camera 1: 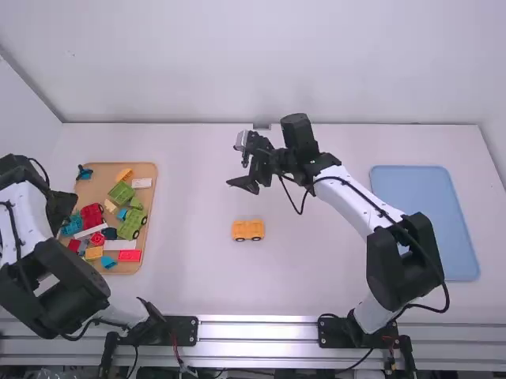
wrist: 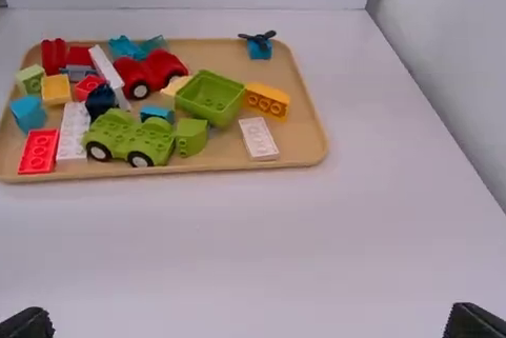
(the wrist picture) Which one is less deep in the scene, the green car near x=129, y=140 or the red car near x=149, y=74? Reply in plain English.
Between the green car near x=129, y=140 and the red car near x=149, y=74, the one more in the foreground is the green car.
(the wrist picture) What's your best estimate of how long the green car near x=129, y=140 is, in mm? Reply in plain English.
In the real world, the longest dimension of the green car near x=129, y=140 is about 96 millimetres.
